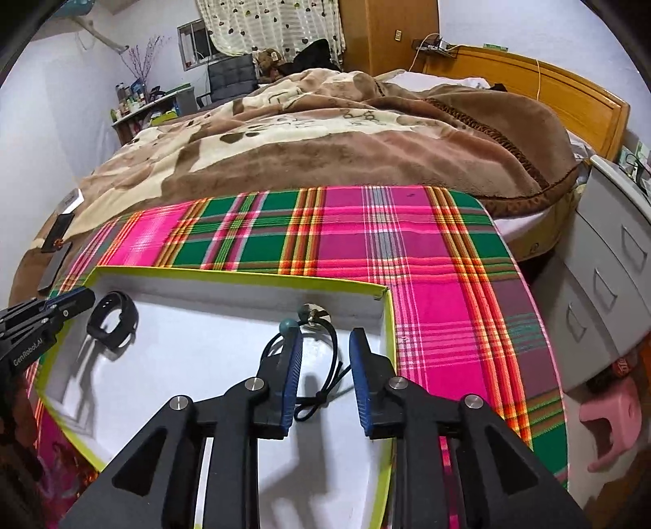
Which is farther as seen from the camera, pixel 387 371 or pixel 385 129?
pixel 385 129

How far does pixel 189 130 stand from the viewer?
0.771 m

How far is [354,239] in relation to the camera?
0.214 metres

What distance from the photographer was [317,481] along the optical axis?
9.7 cm

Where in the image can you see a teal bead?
(287, 325)

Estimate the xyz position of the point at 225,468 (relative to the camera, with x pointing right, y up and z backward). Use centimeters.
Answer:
(-2.4, -4.7, -4.3)

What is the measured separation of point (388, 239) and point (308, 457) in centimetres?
17.6

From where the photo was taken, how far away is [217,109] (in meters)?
0.901

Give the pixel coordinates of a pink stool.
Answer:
[626,412]

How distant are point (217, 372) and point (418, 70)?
201.7cm

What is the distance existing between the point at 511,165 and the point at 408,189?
1.246ft

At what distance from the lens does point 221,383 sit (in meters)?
0.136

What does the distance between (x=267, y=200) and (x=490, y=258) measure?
0.237 m

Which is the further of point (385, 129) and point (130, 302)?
point (385, 129)

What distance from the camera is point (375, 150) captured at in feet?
1.543

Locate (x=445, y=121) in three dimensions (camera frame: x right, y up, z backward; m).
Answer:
(0.365, 0.453, -0.586)

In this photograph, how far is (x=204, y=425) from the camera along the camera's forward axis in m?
0.062

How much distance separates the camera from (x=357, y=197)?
256mm

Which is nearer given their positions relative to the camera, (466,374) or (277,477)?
(277,477)
